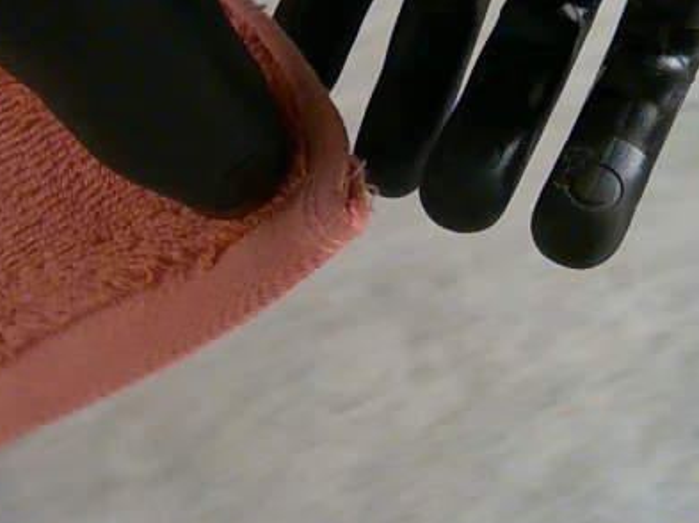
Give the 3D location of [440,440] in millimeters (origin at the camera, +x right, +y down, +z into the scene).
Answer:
(73, 143, 561)

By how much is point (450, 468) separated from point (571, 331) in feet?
0.525

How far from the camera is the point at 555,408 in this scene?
596 millimetres

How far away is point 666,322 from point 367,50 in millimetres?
366

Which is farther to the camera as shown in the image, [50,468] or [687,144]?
[687,144]

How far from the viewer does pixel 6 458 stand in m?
0.462

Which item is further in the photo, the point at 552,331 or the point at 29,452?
the point at 552,331

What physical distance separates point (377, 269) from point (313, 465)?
156 mm

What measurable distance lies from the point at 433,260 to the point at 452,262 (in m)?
0.018

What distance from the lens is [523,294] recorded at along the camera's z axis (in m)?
0.595

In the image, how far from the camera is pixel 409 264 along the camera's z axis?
56.4 cm

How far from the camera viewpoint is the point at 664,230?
25.42 inches

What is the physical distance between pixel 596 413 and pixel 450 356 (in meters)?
0.150

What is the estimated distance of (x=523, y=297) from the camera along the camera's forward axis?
0.595 m

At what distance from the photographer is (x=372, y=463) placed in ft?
1.776

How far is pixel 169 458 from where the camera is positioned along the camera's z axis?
0.495m

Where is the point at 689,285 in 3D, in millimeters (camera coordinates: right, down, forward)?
(320, 23, 650)

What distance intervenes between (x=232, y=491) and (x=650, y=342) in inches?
15.34

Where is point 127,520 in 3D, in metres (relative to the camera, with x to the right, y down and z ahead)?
(-0.152, 0.177, 0.483)

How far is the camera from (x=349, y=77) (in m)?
0.562
